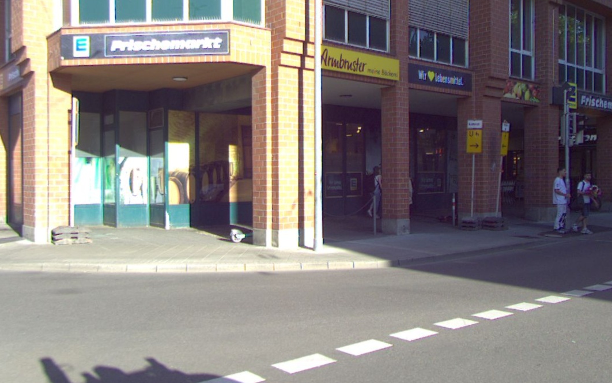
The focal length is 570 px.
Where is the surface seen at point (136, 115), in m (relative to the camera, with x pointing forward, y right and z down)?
(16.96, -5.16, -2.21)

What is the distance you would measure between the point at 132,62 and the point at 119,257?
382 centimetres

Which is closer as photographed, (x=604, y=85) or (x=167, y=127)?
(x=167, y=127)

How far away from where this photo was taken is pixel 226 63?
1156 cm

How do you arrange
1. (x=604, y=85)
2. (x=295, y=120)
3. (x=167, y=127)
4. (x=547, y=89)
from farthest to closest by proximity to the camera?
(x=604, y=85) > (x=547, y=89) > (x=167, y=127) > (x=295, y=120)

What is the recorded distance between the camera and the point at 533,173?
1959 cm

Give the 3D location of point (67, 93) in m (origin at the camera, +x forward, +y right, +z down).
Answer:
(12.18, -5.26, -2.08)

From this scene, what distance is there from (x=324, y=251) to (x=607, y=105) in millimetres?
15534

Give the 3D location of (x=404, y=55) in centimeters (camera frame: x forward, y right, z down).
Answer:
(1460, 246, -330)

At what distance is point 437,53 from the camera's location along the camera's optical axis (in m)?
15.9

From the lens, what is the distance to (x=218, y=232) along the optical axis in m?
13.6

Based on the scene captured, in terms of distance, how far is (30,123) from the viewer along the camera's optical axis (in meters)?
12.1

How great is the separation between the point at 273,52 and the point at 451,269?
534 cm

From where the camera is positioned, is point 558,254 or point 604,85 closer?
point 558,254

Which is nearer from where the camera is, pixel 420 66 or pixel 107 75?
pixel 107 75

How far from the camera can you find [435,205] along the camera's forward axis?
22.1 metres

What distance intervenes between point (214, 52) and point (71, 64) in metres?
3.00

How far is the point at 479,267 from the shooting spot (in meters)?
10.2

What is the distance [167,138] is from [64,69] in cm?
326

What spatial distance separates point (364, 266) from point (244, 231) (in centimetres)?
461

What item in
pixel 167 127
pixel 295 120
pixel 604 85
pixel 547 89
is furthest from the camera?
pixel 604 85

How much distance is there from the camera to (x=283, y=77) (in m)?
11.6

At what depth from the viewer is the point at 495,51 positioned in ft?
54.0
